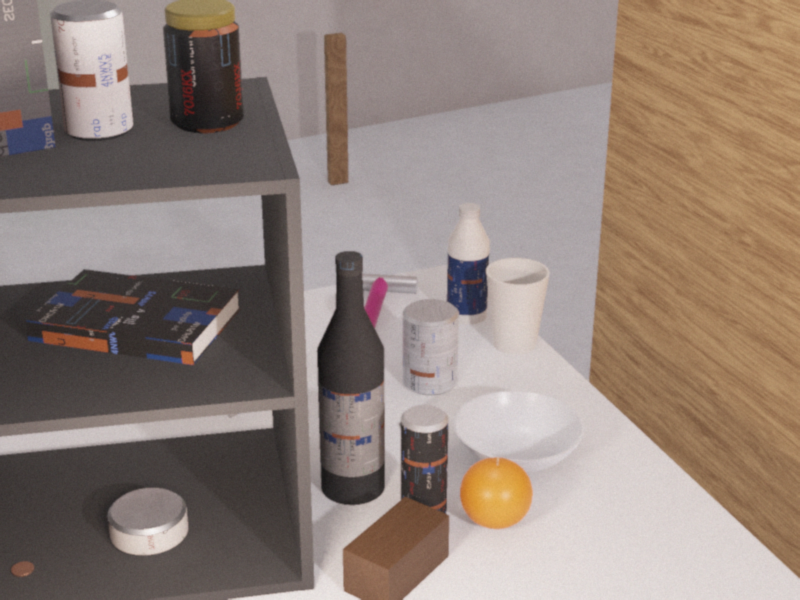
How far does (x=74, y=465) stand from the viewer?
1575 millimetres

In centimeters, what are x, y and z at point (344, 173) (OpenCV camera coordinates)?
(-16.9, -38.5, 400.3)

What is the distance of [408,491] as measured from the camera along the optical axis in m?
1.472

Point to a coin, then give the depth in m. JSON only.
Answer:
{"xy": [22, 569], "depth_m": 1.398}

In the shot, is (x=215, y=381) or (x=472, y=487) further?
(x=472, y=487)

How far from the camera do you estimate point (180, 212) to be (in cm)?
382.5

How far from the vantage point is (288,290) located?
4.089 feet

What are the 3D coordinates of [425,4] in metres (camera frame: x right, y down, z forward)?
(0.085, -0.989, 4.401)

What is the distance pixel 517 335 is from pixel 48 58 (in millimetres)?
2486

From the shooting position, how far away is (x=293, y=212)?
1.193 meters

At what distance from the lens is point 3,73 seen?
119.7cm

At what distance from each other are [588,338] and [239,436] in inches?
65.23

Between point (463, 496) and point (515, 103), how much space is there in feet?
11.077

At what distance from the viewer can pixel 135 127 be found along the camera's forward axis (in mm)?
1300

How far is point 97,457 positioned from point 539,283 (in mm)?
626

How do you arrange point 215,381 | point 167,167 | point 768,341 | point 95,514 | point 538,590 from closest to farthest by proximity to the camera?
point 167,167 → point 215,381 → point 538,590 → point 95,514 → point 768,341

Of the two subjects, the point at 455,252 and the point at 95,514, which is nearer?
the point at 95,514

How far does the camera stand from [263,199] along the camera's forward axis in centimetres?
147.3
